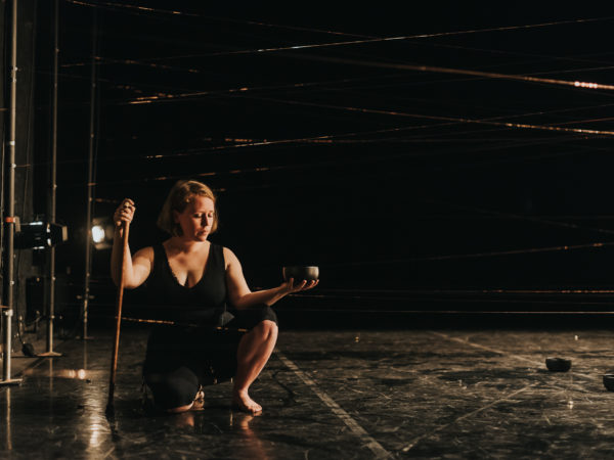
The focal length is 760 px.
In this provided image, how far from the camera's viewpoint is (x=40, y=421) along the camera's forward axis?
345 cm

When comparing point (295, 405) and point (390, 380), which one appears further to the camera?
point (390, 380)

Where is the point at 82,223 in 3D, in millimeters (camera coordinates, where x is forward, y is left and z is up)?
(9375, 2787, 83)

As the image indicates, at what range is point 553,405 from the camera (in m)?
3.87

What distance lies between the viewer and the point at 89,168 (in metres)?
7.36

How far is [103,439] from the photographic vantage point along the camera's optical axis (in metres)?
3.11

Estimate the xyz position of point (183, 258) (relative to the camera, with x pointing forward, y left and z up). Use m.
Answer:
(3.73, 0.61, -0.14)

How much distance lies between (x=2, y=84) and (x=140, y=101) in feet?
9.49

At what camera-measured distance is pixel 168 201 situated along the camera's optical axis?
376 cm

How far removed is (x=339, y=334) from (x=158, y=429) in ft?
15.4

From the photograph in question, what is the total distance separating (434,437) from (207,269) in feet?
4.42

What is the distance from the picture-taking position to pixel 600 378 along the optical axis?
15.7 ft

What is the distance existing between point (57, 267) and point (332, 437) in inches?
265

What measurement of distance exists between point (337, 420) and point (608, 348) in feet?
13.1

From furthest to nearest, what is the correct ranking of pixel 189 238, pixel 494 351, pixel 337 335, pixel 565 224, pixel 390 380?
pixel 565 224, pixel 337 335, pixel 494 351, pixel 390 380, pixel 189 238

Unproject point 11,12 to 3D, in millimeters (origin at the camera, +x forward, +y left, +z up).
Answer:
(4613, 1803, 1328)

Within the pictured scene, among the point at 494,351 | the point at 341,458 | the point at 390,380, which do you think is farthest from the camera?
the point at 494,351

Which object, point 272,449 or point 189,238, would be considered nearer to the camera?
point 272,449

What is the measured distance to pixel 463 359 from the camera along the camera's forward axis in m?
5.76

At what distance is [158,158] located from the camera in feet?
30.9

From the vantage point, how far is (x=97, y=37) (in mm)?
8398

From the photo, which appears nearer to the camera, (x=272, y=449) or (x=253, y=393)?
(x=272, y=449)

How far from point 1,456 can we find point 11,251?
2.06m
